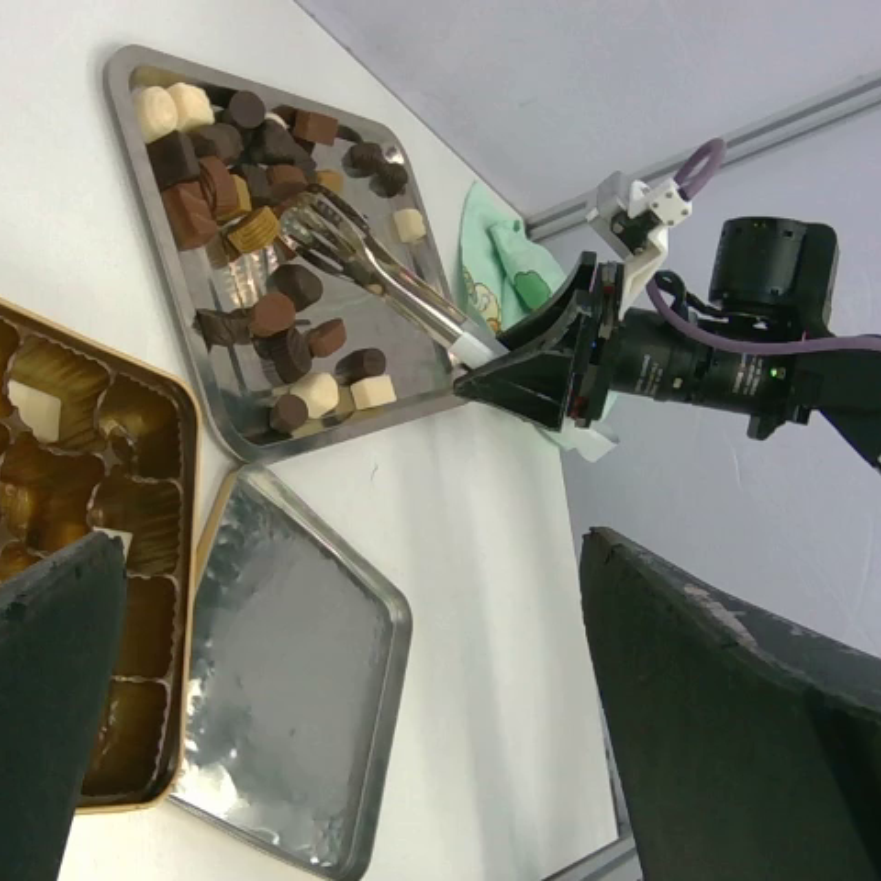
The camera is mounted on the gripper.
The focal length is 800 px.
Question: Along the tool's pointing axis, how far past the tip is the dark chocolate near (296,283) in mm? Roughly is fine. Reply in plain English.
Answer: The approach-axis offset between the TCP and the dark chocolate near (296,283) is 338 mm.

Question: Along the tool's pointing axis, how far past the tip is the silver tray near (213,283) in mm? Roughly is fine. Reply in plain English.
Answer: The approach-axis offset between the TCP and the silver tray near (213,283) is 301 mm.

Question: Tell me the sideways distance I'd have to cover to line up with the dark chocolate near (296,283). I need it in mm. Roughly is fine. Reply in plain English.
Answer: The left-right offset of the dark chocolate near (296,283) with respect to the end effector is 37 mm left.

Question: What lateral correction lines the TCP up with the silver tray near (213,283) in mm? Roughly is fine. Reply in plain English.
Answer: The TCP must translate sideways to align with the silver tray near (213,283), by 84 mm left.

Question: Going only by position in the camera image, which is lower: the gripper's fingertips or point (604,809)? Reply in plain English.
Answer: Point (604,809) is lower in the camera image.

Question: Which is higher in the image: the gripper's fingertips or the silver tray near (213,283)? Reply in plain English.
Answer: In the image, the silver tray near (213,283) appears higher than the gripper's fingertips.

